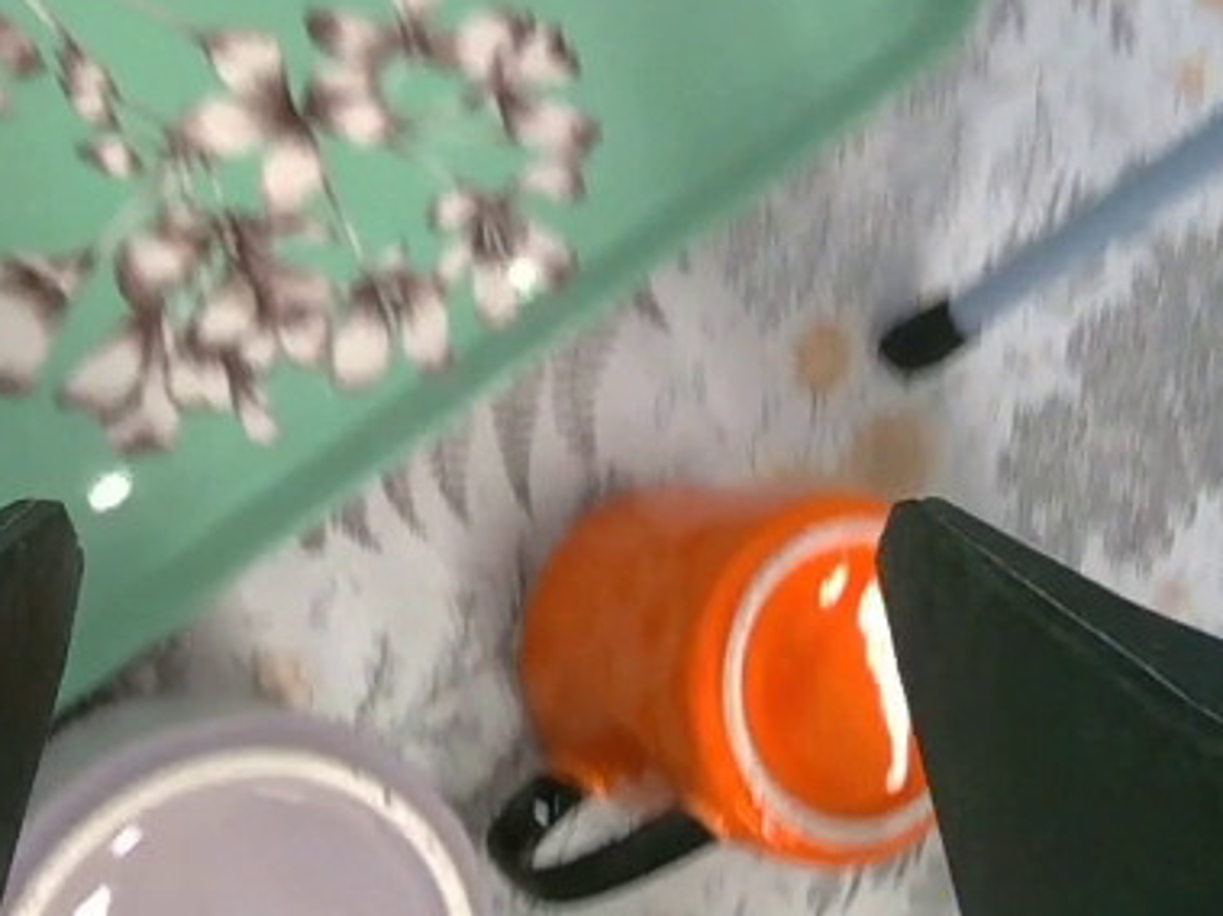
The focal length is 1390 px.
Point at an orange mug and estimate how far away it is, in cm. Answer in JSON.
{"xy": [714, 691], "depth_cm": 29.2}
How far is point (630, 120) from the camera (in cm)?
39.0
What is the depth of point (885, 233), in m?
0.426
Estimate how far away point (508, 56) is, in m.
0.378
